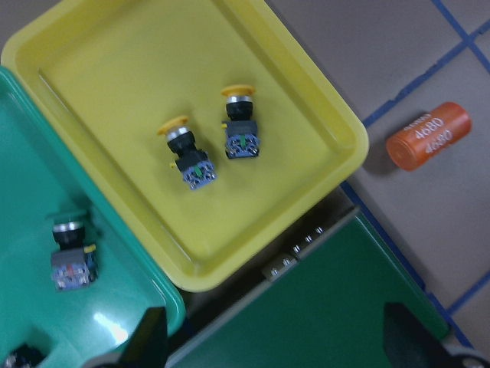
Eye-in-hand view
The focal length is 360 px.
Q: the orange cylinder at (x=439, y=128), width
In centimeters, please. Reply in plain English.
A: Approximately 4.2 cm.
